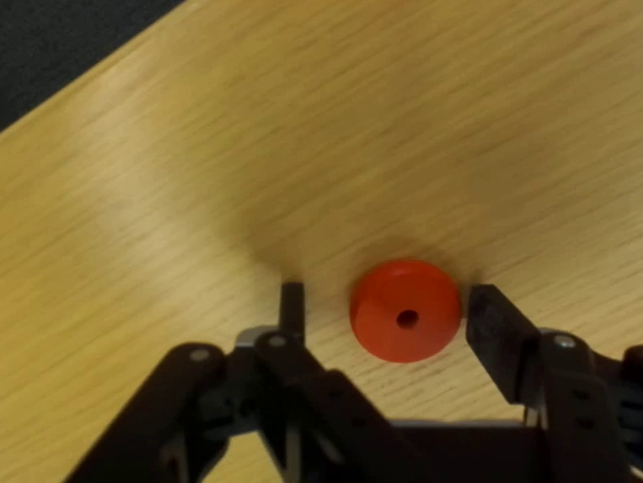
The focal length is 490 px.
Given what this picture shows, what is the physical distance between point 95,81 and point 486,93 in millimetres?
112

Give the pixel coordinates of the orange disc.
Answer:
(404, 302)

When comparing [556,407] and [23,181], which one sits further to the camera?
[23,181]

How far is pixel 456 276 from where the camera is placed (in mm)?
170

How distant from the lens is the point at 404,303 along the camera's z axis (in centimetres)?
15.9

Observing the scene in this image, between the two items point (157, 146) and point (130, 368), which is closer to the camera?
point (157, 146)

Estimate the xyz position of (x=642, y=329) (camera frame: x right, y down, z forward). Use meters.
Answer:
(0.117, 0.032, 0.185)

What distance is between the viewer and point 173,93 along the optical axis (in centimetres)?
13.8

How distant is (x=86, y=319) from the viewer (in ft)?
0.544

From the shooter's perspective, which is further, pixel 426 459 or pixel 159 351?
pixel 159 351

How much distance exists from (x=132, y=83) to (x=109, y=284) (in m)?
0.066

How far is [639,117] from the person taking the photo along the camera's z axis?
0.499 ft

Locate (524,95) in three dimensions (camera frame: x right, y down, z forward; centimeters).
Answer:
(5.9, -4.3, 14.7)

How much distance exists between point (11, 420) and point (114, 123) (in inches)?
4.88

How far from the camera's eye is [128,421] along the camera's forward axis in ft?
0.300

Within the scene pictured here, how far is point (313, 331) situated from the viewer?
174mm

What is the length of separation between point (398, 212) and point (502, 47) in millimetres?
55

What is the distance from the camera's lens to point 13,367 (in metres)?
0.171
